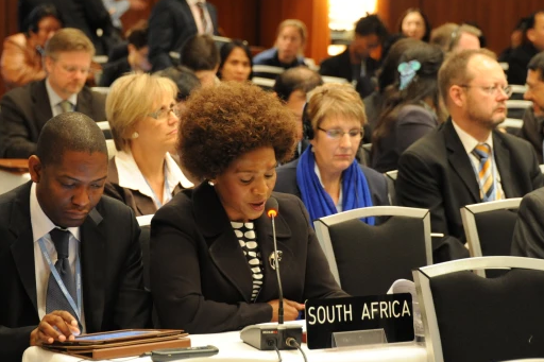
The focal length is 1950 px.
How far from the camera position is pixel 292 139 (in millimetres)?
5767

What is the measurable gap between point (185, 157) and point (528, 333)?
123 centimetres

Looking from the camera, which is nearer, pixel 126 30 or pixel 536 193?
pixel 536 193

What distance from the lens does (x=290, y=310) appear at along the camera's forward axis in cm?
543

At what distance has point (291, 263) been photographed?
5687 millimetres

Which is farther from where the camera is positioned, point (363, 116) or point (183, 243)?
point (363, 116)

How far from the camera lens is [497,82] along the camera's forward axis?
832 centimetres

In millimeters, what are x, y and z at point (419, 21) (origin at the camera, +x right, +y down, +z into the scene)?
(1314, -1423, 17382)

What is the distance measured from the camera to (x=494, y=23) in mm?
21622

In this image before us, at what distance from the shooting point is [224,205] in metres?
5.72

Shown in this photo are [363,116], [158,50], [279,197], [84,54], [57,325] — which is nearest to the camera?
[57,325]

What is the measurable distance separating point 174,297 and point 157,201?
1.91m

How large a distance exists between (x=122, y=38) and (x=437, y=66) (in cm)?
1003

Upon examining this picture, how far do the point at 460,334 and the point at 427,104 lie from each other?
462 cm

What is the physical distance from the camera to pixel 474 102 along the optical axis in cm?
817

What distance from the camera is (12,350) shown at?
16.0ft

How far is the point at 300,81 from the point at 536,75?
1.26 meters

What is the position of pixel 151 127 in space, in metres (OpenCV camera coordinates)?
(-0.46, -0.20, 7.36)

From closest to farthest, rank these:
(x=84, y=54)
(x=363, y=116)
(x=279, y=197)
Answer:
1. (x=279, y=197)
2. (x=363, y=116)
3. (x=84, y=54)

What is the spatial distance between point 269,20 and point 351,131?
47.1 feet

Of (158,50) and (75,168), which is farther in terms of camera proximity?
(158,50)

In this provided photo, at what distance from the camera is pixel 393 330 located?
509cm

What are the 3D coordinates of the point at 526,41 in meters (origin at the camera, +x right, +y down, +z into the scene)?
(2.18, -1.19, 16.71)
